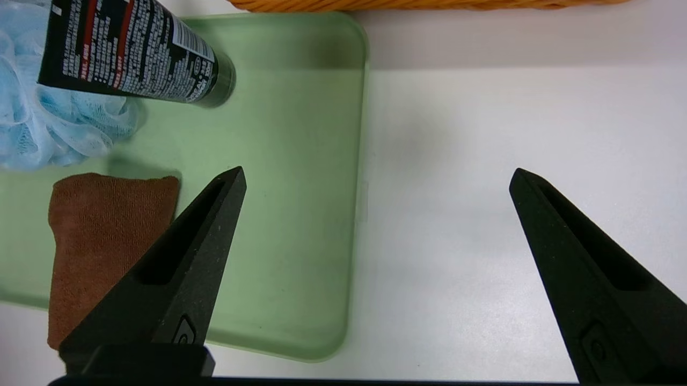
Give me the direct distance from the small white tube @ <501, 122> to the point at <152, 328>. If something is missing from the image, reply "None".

None

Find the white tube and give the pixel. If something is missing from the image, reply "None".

None

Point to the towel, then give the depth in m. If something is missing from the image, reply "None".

<101, 241>, 0.256 m

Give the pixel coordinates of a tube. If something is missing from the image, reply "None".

<134, 48>

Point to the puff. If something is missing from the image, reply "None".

<48, 128>

